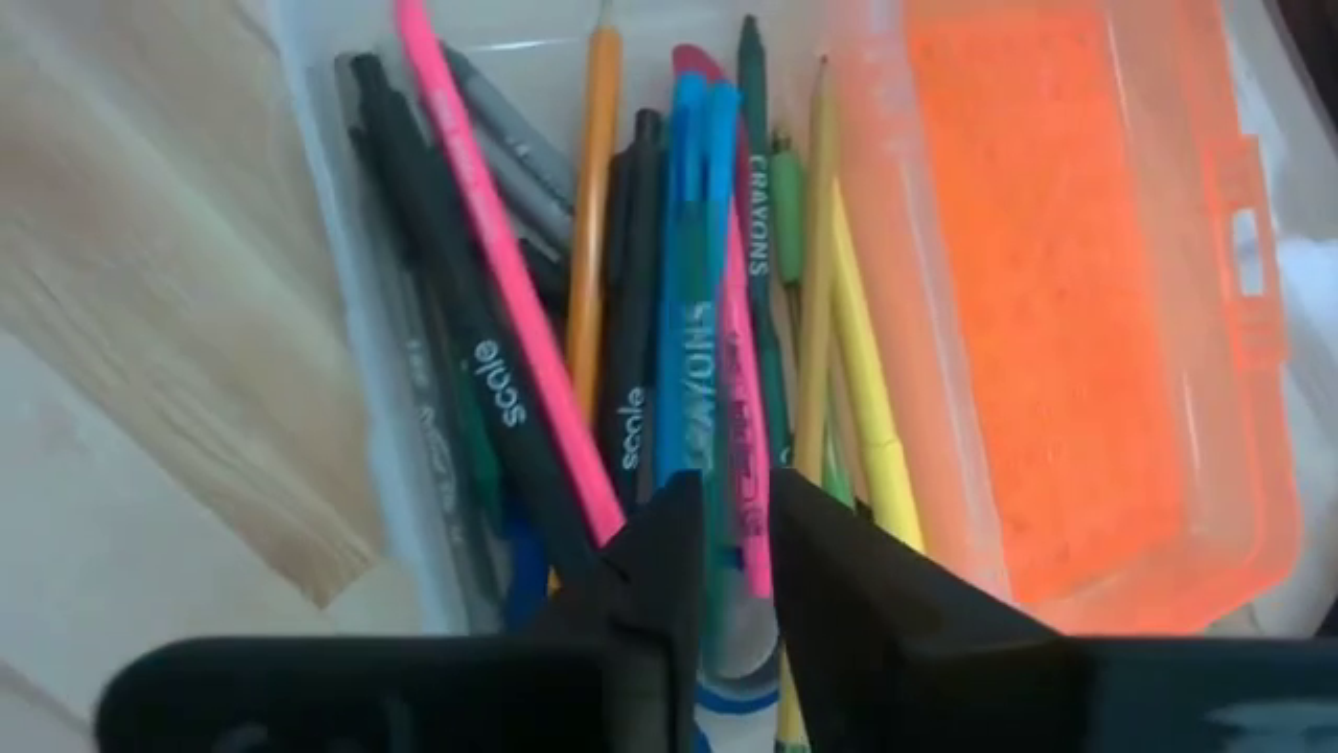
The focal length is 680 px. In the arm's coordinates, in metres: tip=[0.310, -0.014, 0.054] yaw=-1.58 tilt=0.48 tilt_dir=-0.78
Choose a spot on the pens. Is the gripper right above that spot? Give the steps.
Pens: at (626, 314)
Where the gripper would land: (646, 457)
Gap right in the image ≈ -0.003 m
Gap up in the image ≈ 0.032 m
Image right, in the arm's axes = (cos(yaw), sin(yaw)) = (cos(-1.58), sin(-1.58)) = (-0.009, -1.000)
Image up, in the arm's axes = (-sin(yaw), cos(yaw)) = (1.000, -0.009)
Move = gap right · image right + gap up · image up = -0.003 · (-0.009, -1.000) + 0.032 · (1.000, -0.009) = (0.032, 0.003) m
New position = tip + move = (0.310, -0.014) + (0.032, 0.003) = (0.342, -0.011) m
Length of the move = √(0.032² + 0.003²) = 0.032 m
Lined up (within 0.02 m)? 0.032 ≥ 0.02, so no
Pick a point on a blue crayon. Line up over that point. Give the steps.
Blue crayon: at (701, 377)
Where the gripper would land: (646, 457)
Gap right in the image ≈ 0.013 m
Gap up in the image ≈ 0.018 m
Image right, in the arm's axes = (cos(yaw), sin(yaw)) = (cos(-1.58), sin(-1.58)) = (-0.009, -1.000)
Image up, in the arm's axes = (-sin(yaw), cos(yaw)) = (1.000, -0.009)
Move = gap right · image right + gap up · image up = 0.013 · (-0.009, -1.000) + 0.018 · (1.000, -0.009) = (0.018, -0.013) m
New position = tip + move = (0.310, -0.014) + (0.018, -0.013) = (0.328, -0.027) m
Length of the move = √(0.018² + (-0.013)²) = 0.022 m
Lined up before the move (within 0.02 m)? 0.022 ≥ 0.02, so no
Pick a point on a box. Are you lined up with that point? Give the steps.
Box: at (377, 249)
Where the gripper would land: (646, 457)
Gap right in the image ≈ -0.056 m
Gap up in the image ≈ 0.045 m
Image right, in the arm's axes = (cos(yaw), sin(yaw)) = (cos(-1.58), sin(-1.58)) = (-0.009, -1.000)
Image up, in the arm's axes = (-sin(yaw), cos(yaw)) = (1.000, -0.009)
Move = gap right · image right + gap up · image up = -0.056 · (-0.009, -1.000) + 0.045 · (1.000, -0.009) = (0.046, 0.056) m
New position = tip + move = (0.310, -0.014) + (0.046, 0.056) = (0.356, 0.042) m
Length of the move = √(0.046² + 0.056²) = 0.072 m
Lined up (within 0.02 m)? 0.072 ≥ 0.02, so no
